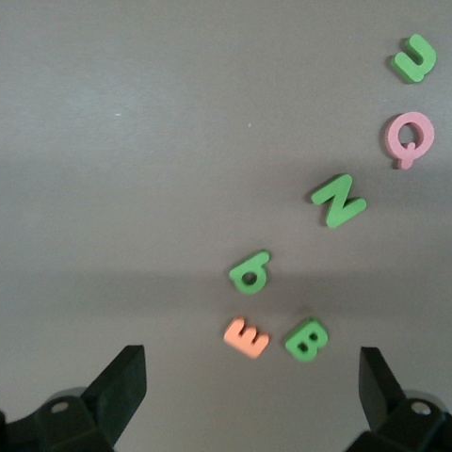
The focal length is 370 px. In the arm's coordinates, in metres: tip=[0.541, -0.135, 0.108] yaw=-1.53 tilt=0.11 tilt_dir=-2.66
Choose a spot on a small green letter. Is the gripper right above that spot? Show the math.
Small green letter: pixel (248, 277)
Spot straight below the gripper: (254, 286)
Gap right in the picture ~ -0.004 m
Gap up in the picture ~ 0.005 m
Picture right, in the arm's axes = (cos(yaw), sin(yaw)) = (cos(-1.53), sin(-1.53)) = (0.041, -0.999)
Picture up, in the arm's axes = (-sin(yaw), cos(yaw)) = (0.999, 0.041)
Move = gap right * picture right + gap up * picture up = -0.004 * (0.041, -0.999) + 0.005 * (0.999, 0.041) = (0.005, 0.004) m
New position = tip + move = (0.541, -0.135) + (0.005, 0.004) = (0.546, -0.131) m
Distance to move = sqrt(0.005**2 + 0.004**2) = 0.006 m
Lined up (within 0.02 m)? 0.006 < 0.02, so yes
